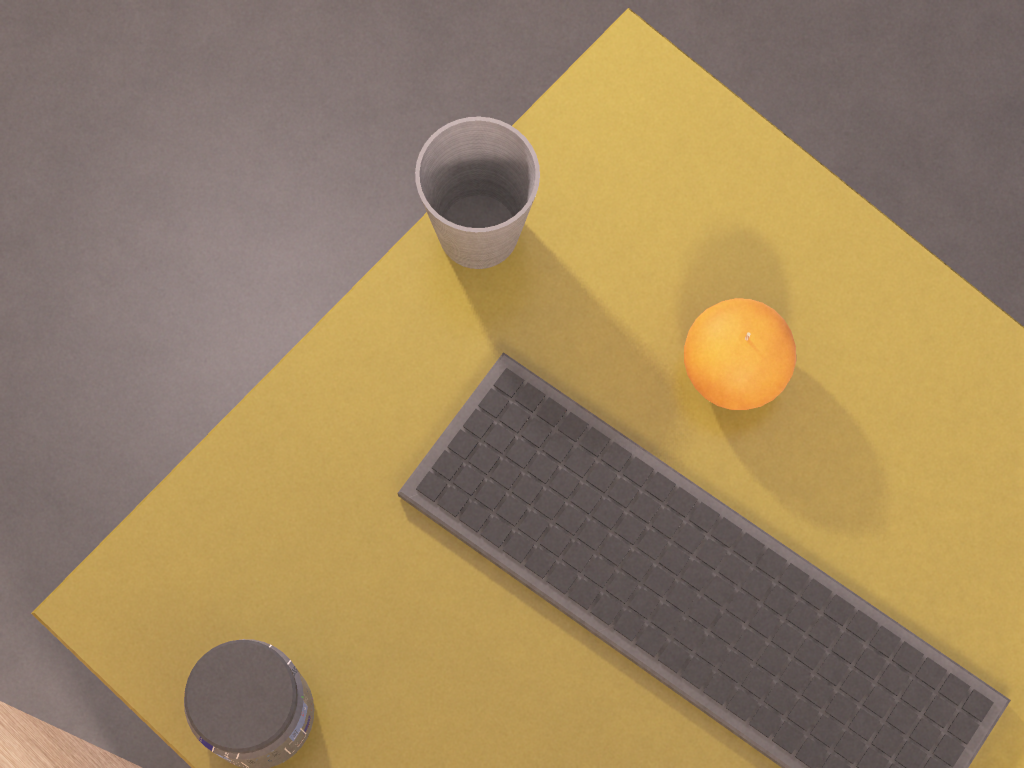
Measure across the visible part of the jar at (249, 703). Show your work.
True size ≈ 7.5 cm
Endpoints: (216, 753), (283, 653)
Size in the image = sqrt((283 - 216)^2 + (753 - 653)^2) = 120 px
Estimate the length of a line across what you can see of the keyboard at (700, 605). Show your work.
True size ≈ 13.0 cm
Endpoints: (652, 675), (755, 525)
Size in the image = sqrt((755 - 652)^2 + (675 - 525)^2) = 182 px
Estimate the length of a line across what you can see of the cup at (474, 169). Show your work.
True size ≈ 10.6 cm
Endpoints: (454, 121), (510, 252)
Size in the image = sqrt((510 - 454)^2 + (252 - 121)^2) = 142 px
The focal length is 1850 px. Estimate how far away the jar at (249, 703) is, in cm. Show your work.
Depth = focal length * true size / size in the image = 1850 * 7.5 / 120 = 115.6 cm
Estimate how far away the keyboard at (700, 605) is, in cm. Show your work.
Depth = focal length * true size / size in the image = 1850 * 13.0 / 182 = 132.1 cm
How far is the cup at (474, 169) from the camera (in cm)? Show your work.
Depth = focal length * true size / size in the image = 1850 * 10.6 / 142 = 138.1 cm
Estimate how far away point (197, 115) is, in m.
2.269
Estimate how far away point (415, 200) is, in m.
2.241
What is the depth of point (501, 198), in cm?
138.9
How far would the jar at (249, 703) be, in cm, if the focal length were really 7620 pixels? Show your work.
Depth = focal length * true size / size in the image = 7620 * 7.5 / 120 = 476.2 cm
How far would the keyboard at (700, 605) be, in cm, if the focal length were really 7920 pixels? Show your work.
Depth = focal length * true size / size in the image = 7920 * 13.0 / 182 = 565.7 cm
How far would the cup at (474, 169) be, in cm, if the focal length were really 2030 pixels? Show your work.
Depth = focal length * true size / size in the image = 2030 * 10.6 / 142 = 151.5 cm
